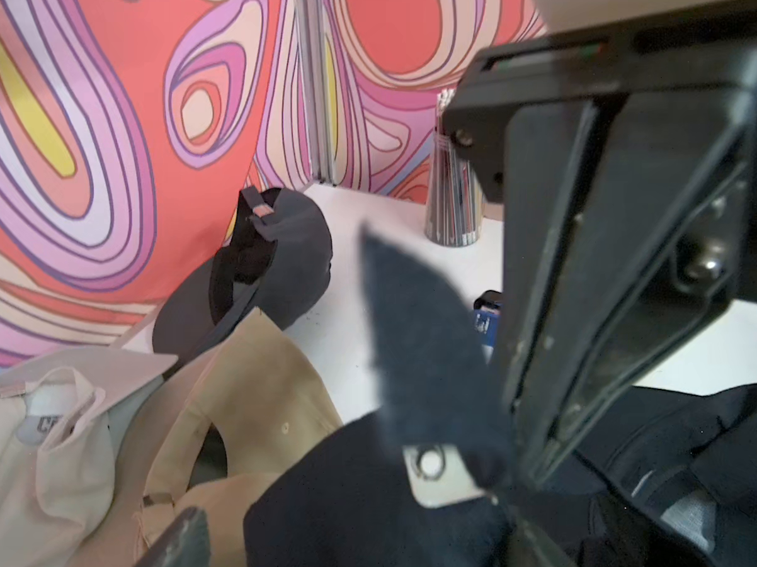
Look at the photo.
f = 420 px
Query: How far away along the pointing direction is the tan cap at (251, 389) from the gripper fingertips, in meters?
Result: 0.224 m
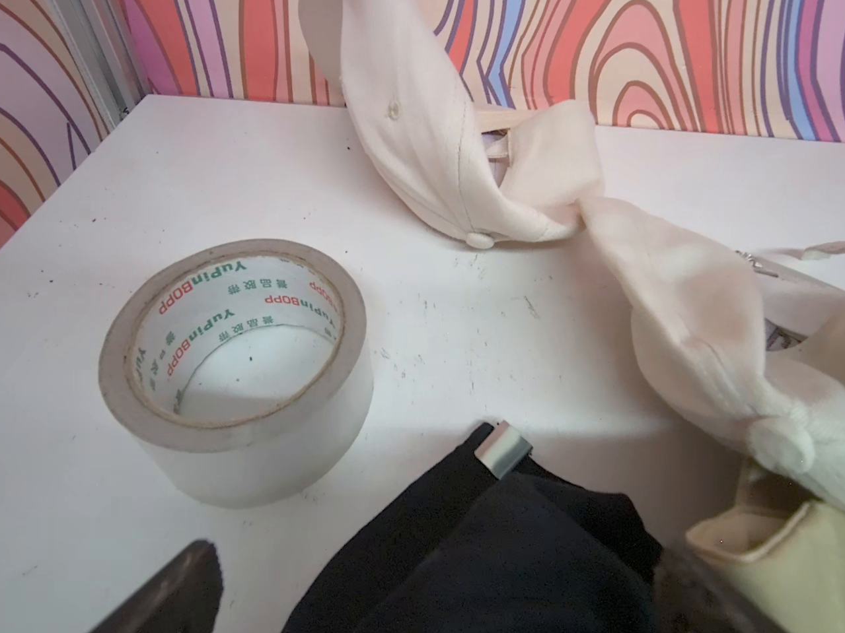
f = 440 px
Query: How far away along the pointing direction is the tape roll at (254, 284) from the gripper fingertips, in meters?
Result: 0.126 m
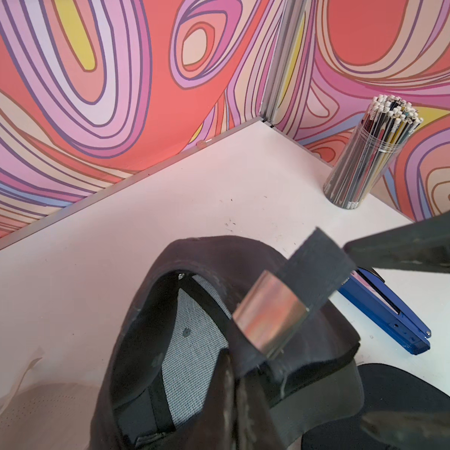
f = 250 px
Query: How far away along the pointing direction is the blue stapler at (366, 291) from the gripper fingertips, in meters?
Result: 0.230 m
